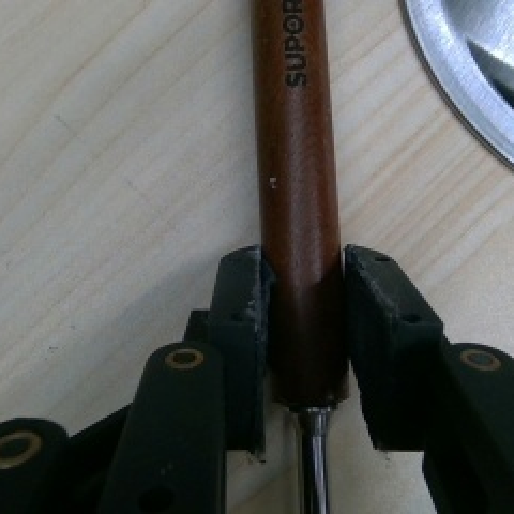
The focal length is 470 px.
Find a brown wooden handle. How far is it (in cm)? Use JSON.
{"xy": [296, 165], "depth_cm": 9.0}
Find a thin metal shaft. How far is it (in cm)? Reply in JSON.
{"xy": [311, 418], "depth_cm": 8.5}
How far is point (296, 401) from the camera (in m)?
0.09
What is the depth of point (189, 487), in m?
0.05
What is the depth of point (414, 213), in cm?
11.5
